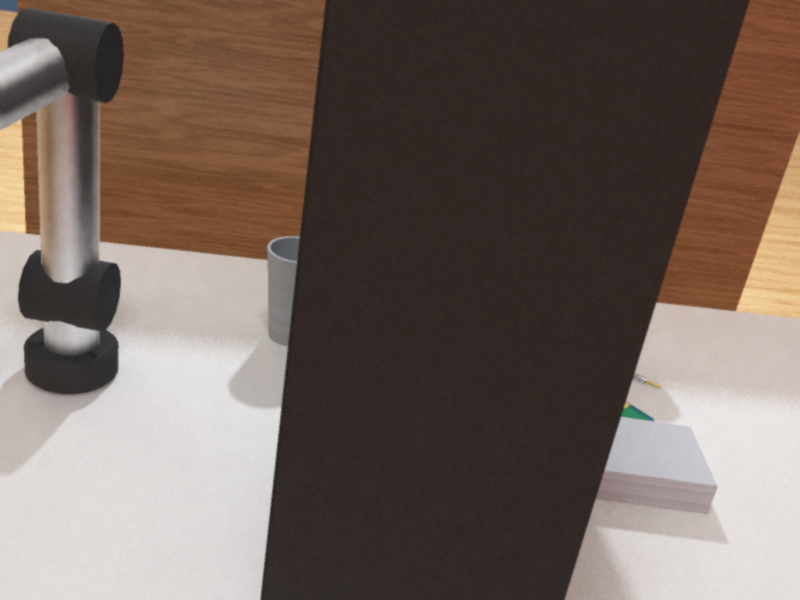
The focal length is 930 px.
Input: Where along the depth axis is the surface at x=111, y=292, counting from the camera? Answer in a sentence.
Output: The z-distance from the camera to the surface at x=111, y=292 is 89.0 cm.
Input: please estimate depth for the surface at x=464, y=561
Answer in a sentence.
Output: The range from the camera to the surface at x=464, y=561 is 59.3 cm.
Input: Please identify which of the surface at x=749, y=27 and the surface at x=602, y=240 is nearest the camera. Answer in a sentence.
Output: Between the surface at x=749, y=27 and the surface at x=602, y=240, the one more in the foreground is the surface at x=602, y=240.
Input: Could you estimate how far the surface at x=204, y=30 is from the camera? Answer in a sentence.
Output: The depth of the surface at x=204, y=30 is 133.1 cm.
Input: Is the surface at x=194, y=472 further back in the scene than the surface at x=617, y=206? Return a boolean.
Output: True
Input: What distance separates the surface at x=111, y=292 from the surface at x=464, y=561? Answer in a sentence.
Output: A string stretched from the surface at x=111, y=292 to the surface at x=464, y=561 would measure 46.9 cm.
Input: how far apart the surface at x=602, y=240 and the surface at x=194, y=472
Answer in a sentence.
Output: The direct distance between the surface at x=602, y=240 and the surface at x=194, y=472 works out to 47.3 cm.
